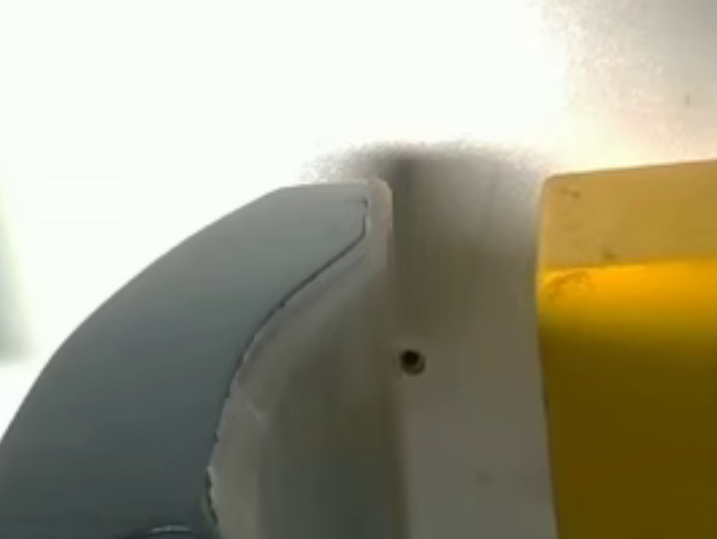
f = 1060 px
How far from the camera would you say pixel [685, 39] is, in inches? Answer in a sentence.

Measured from the camera, pixel [685, 39] is 5.7 in away.

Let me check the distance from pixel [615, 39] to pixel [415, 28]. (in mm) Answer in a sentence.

The distance from pixel [615, 39] to pixel [415, 28] is 28 mm.

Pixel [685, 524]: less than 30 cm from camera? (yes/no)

yes

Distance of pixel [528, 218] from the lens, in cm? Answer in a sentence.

Measured from the camera, pixel [528, 218] is 15.7 cm away.

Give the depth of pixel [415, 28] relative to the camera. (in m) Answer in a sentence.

Pixel [415, 28] lies at roughly 0.150 m from the camera.

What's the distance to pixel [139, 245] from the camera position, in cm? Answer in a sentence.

The range from the camera to pixel [139, 245] is 17.0 cm.

